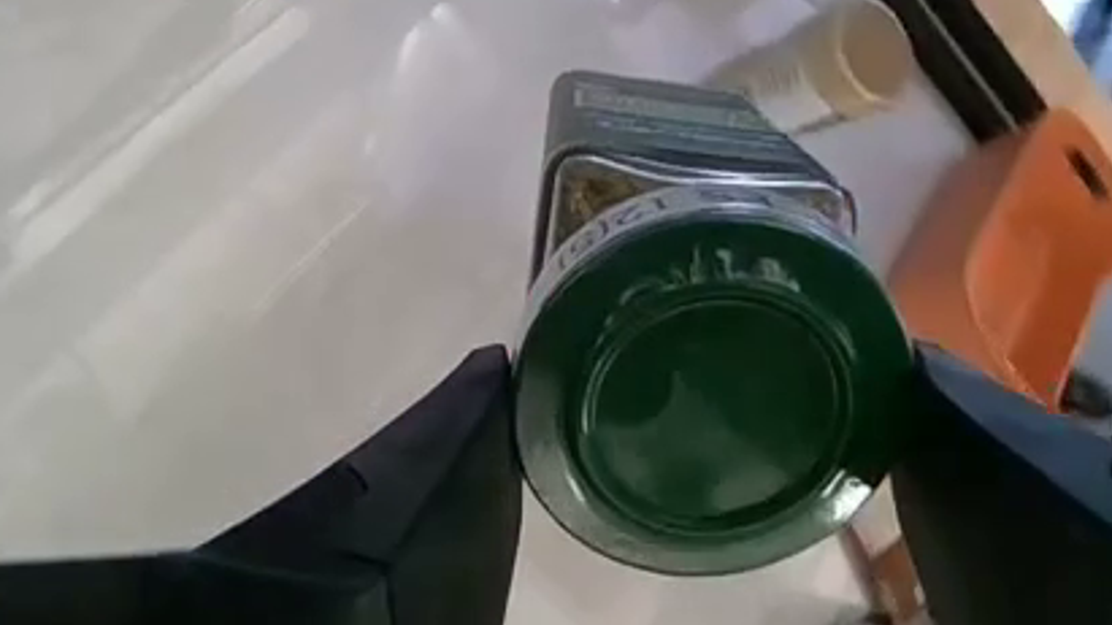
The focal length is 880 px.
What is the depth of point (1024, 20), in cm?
74.6
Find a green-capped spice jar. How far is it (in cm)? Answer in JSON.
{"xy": [712, 350], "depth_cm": 9.3}
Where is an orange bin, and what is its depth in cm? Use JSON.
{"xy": [1032, 228], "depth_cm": 67.5}
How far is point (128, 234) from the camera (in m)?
0.357
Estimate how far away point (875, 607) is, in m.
0.538
